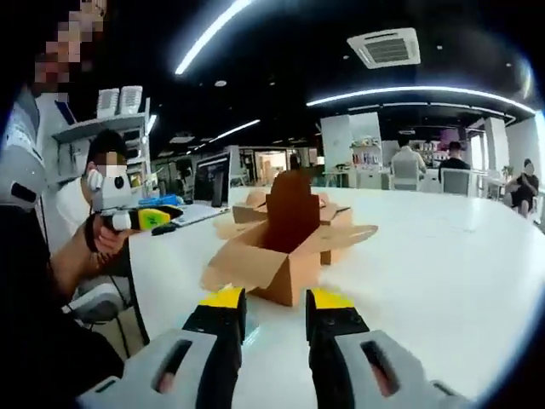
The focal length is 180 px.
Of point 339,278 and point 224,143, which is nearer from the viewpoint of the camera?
point 339,278

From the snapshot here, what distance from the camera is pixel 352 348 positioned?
4.5 centimetres

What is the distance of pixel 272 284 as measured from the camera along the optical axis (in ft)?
0.702

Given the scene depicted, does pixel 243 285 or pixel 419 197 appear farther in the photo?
pixel 419 197

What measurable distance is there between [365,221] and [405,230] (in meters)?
0.129

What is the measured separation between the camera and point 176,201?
105.4cm

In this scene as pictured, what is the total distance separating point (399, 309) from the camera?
0.518ft

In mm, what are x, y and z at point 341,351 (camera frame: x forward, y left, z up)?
(46, -24, -53)

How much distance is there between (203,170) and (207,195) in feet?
0.498

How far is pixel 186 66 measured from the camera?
1738 millimetres

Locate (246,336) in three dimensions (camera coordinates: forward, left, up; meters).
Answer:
(0.162, 0.033, -0.149)

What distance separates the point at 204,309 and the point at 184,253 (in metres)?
0.371

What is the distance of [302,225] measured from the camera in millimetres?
274

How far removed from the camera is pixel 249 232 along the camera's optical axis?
0.891 ft

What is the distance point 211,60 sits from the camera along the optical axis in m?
1.905

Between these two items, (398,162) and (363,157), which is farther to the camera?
(363,157)

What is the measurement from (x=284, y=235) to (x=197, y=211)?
0.609 m

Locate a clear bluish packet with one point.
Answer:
(249,329)
